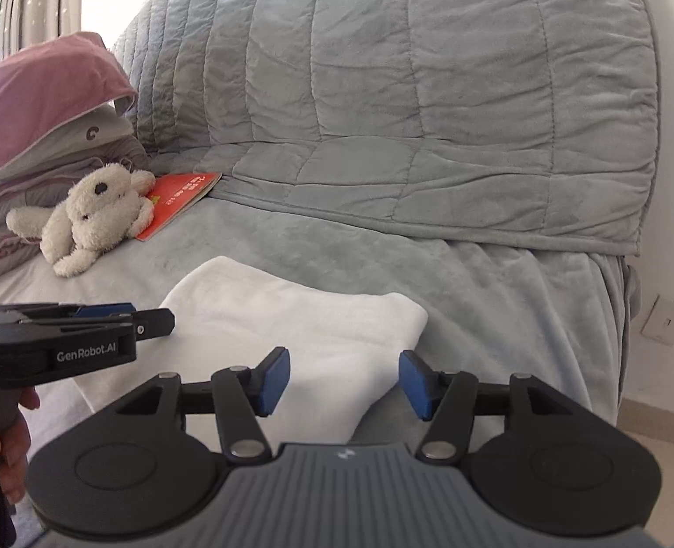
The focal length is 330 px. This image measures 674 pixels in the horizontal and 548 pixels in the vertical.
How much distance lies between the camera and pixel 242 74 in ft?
1.415

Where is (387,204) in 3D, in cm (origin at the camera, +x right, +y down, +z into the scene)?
(4.8, -6.6, 30.3)

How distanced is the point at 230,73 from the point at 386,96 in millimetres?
305

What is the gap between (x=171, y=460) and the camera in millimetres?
48

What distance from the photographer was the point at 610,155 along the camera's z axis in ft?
0.655

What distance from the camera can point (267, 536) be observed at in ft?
0.116

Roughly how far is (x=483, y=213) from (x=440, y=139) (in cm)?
9.6

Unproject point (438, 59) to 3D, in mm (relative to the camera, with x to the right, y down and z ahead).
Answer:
(98, -211, 259)

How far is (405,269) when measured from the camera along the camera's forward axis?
0.250 metres

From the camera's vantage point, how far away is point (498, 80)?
0.235m

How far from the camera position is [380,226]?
0.301m

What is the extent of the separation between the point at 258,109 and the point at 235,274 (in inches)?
12.30

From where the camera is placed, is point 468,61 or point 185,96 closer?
point 468,61

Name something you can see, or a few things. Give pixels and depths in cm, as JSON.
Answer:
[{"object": "white folded garment", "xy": [297, 318], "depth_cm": 20.5}]

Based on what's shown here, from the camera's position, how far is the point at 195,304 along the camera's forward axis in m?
0.222

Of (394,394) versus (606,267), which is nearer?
(394,394)

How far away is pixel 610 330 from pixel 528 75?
0.741ft

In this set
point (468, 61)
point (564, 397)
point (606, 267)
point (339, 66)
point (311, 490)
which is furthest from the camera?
point (339, 66)
